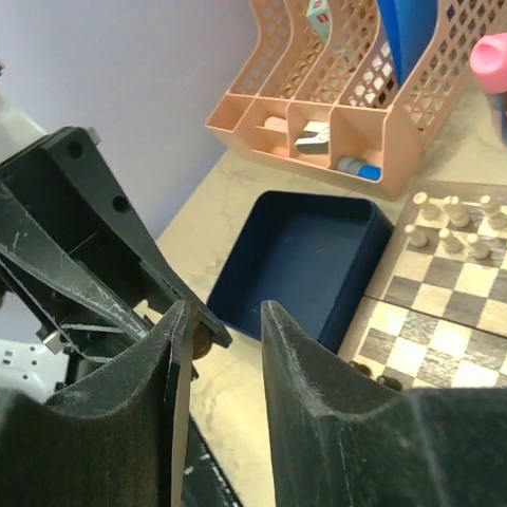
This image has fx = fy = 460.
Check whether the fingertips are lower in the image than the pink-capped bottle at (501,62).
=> Yes.
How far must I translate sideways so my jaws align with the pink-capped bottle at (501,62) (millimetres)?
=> 225 mm right to line up with the pink-capped bottle at (501,62).
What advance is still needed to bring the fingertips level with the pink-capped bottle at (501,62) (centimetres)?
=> 28.0 cm more.
